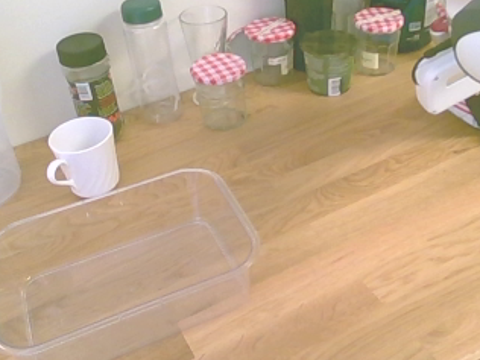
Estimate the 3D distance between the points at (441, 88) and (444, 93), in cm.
1.1
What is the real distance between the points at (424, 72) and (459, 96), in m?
0.067
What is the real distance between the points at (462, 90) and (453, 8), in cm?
11.9
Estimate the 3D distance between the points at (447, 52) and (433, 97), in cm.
5.9
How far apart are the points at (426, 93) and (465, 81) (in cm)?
5.4
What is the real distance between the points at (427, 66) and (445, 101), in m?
0.060
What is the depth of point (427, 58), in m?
0.723
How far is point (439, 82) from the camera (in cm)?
73.9
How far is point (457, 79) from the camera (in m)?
0.750
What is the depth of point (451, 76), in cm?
74.3
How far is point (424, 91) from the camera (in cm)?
75.0
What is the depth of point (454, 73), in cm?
73.8
